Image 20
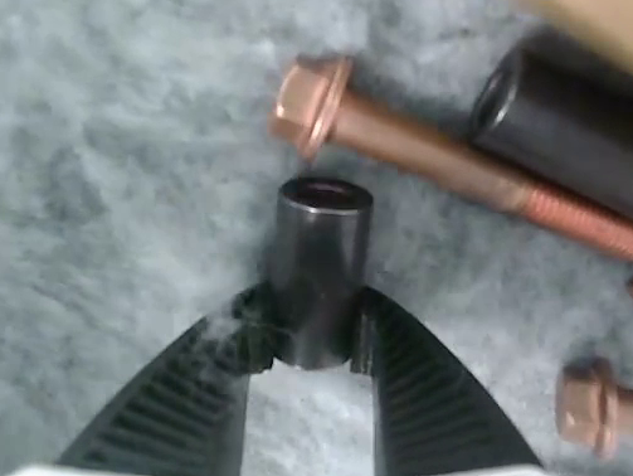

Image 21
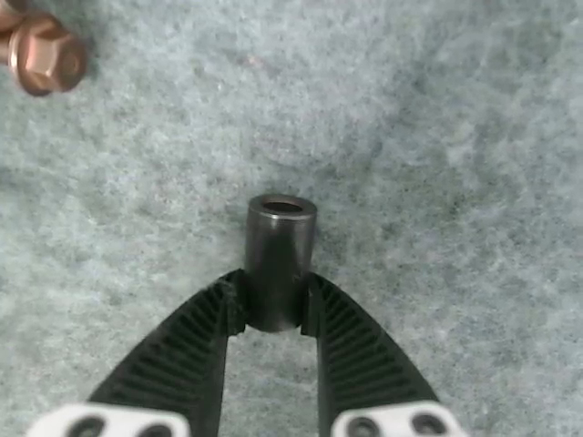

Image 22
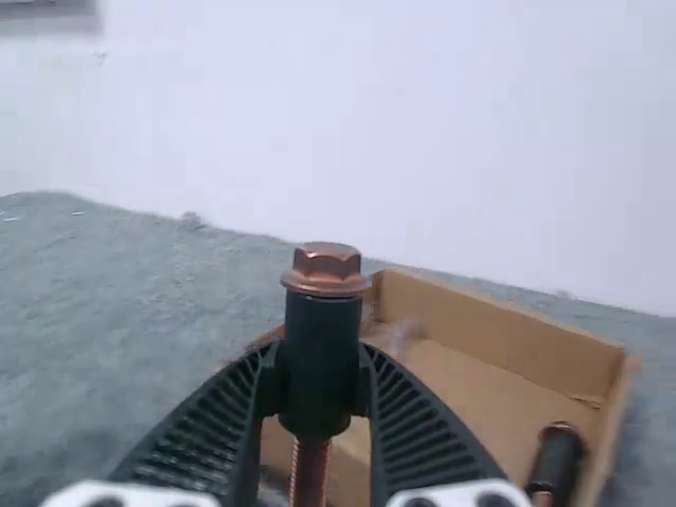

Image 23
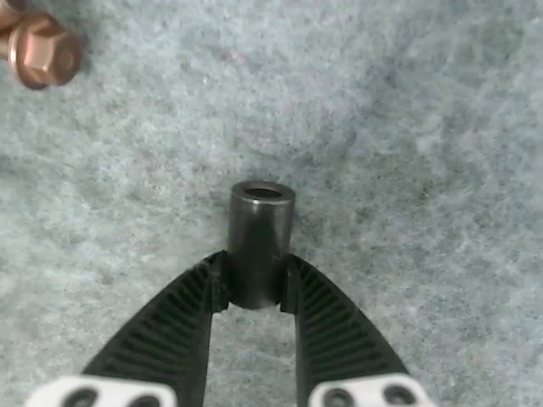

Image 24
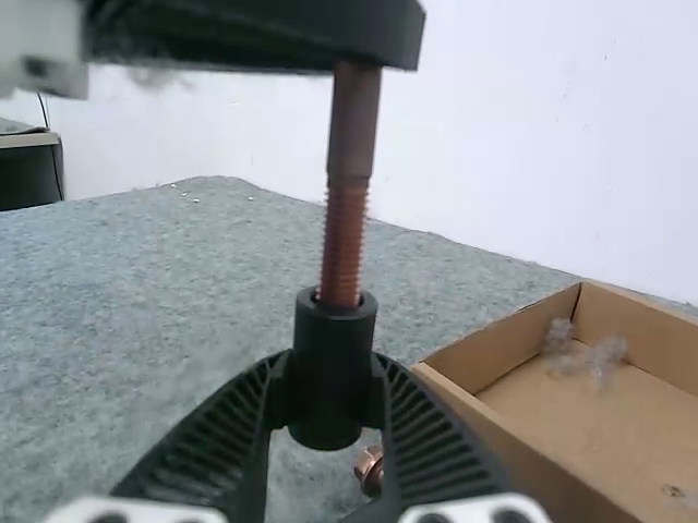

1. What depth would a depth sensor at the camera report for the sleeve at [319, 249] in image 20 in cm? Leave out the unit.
10.5
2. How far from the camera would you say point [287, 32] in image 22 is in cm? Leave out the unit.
48.9
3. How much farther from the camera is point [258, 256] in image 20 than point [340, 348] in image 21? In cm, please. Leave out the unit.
3.0
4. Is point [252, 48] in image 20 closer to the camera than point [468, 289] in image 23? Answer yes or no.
yes
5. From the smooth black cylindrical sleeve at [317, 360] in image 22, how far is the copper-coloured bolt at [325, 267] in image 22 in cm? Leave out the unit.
2.3
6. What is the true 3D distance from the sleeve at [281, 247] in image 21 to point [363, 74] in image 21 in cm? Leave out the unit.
5.4
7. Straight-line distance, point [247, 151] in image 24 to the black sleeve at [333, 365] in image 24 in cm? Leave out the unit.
67.6
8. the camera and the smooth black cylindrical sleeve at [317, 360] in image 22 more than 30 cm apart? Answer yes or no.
no
